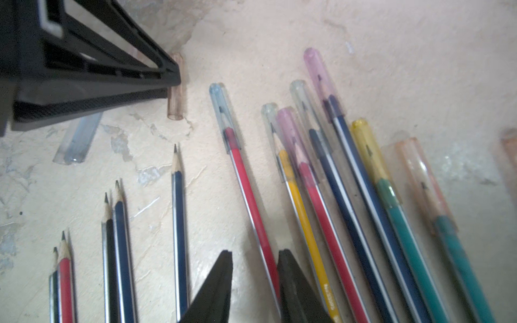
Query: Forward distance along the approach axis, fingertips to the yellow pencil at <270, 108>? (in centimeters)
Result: 5.7 centimeters
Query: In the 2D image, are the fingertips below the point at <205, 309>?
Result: No
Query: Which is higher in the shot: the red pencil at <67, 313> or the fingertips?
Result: The fingertips
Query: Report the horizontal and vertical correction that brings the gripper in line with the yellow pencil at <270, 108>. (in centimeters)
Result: Right 0.8 centimeters / up 6.3 centimeters
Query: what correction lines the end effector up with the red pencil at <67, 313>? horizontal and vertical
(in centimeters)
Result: Left 12.9 centimeters / down 5.5 centimeters
